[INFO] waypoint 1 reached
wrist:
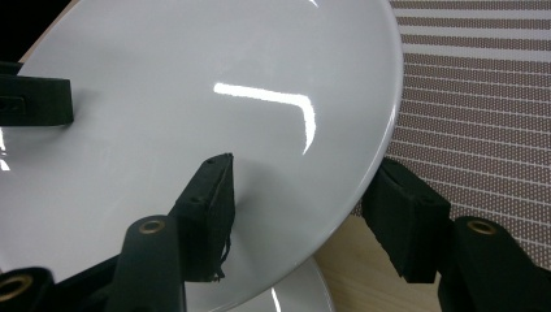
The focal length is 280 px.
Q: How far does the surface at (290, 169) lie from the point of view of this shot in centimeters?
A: About 9.1 cm.
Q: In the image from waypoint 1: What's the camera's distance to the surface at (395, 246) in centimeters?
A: About 7.6 cm.
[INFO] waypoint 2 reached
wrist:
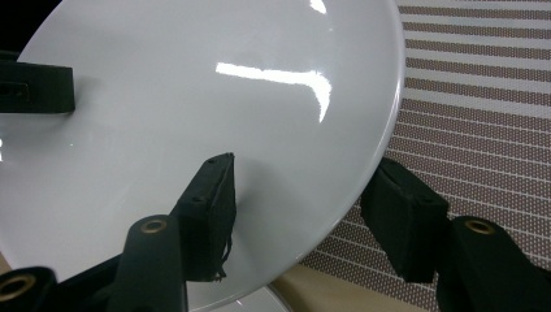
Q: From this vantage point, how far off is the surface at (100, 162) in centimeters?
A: About 12.4 cm.
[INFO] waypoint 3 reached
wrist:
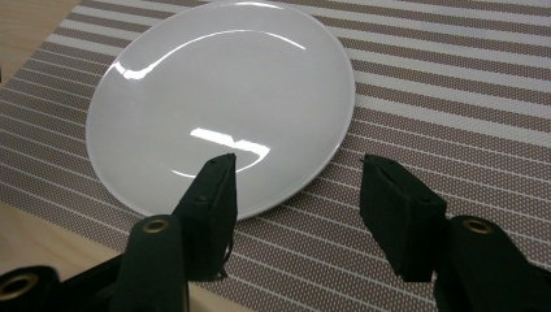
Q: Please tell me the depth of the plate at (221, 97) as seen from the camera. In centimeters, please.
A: About 22.4 cm.
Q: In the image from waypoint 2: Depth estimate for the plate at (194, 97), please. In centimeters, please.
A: About 12.2 cm.
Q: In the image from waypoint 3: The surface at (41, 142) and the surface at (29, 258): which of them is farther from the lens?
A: The surface at (41, 142).
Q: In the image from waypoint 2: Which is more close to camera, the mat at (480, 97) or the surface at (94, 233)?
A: The surface at (94, 233).
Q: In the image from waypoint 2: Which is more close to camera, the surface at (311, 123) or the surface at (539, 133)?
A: The surface at (311, 123).
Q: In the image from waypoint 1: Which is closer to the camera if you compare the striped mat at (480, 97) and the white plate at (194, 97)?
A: The white plate.
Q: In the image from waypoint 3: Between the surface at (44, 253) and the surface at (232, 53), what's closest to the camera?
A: The surface at (44, 253).
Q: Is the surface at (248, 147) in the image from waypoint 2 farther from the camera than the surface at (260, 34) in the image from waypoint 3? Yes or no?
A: No.
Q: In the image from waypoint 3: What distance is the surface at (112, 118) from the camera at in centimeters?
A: About 21.8 cm.
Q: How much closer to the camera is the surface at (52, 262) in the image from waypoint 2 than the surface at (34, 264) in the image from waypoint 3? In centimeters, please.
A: 8.9 cm.
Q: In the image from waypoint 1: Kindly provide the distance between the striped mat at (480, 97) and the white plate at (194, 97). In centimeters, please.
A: About 20.7 cm.
